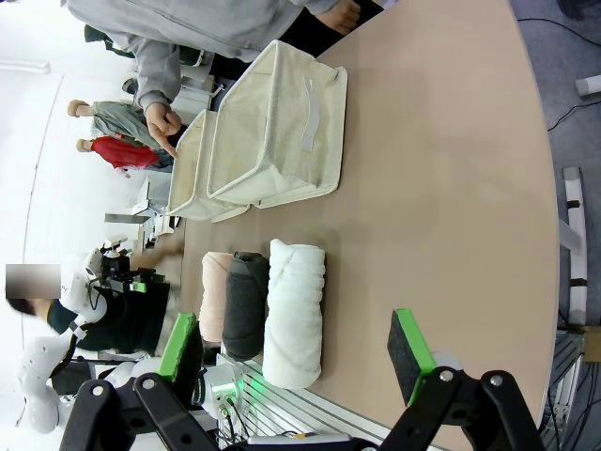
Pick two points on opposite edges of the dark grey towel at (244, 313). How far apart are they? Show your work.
Real span: about 21.0 cm
Edges: (241, 360), (249, 252)
Span in the image = sqrt((249 - 241)^2 + (360 - 252)^2) = 108 px
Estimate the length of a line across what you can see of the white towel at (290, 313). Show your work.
Real span: about 7.6 cm
Edges: (268, 313), (321, 315)
Span in the image = sqrt((321 - 268)^2 + (315 - 313)^2) = 53 px
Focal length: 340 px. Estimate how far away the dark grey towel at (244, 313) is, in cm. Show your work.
Depth = focal length * real span / span in the image = 340 * 21.0 / 108 = 66.1 cm
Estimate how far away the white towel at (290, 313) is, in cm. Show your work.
Depth = focal length * real span / span in the image = 340 * 7.6 / 53 = 48.8 cm
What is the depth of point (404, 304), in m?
0.379
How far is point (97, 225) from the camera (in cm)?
418.2
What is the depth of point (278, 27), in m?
0.710
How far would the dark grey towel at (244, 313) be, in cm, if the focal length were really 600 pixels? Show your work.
Depth = focal length * real span / span in the image = 600 * 21.0 / 108 = 116.7 cm
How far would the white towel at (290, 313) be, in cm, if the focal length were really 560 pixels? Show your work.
Depth = focal length * real span / span in the image = 560 * 7.6 / 53 = 80.3 cm
